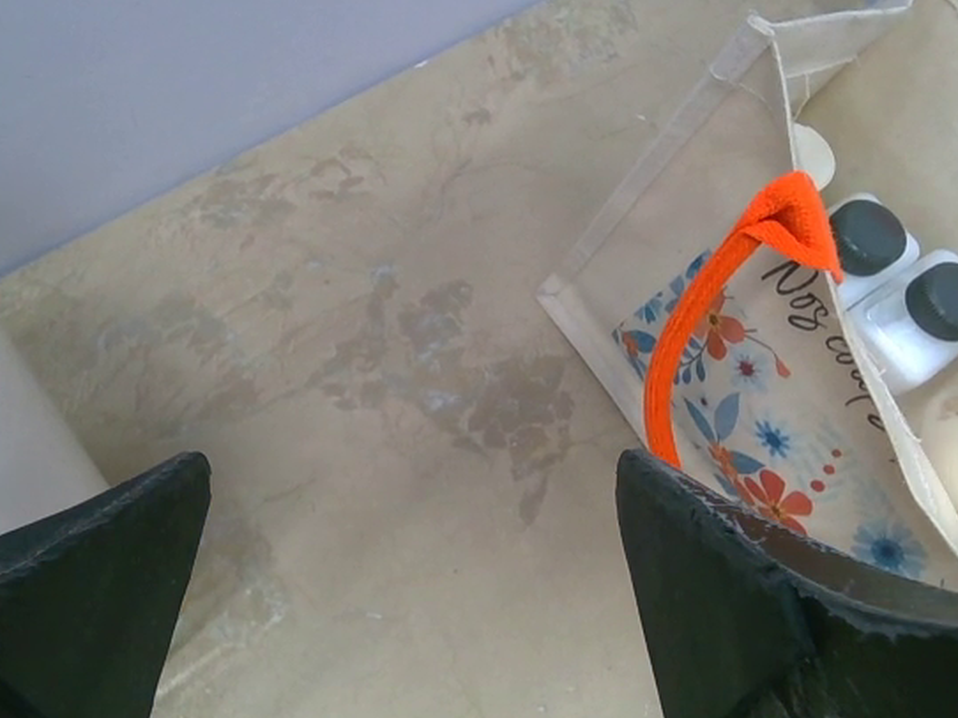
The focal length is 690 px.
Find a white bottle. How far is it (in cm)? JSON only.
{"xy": [932, 312], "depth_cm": 31.1}
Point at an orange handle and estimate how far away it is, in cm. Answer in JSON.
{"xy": [783, 218], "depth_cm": 24.8}
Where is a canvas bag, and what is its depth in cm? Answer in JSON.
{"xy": [787, 421], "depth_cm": 32.9}
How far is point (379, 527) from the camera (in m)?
0.422
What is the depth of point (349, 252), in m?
0.490
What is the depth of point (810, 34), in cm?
25.4
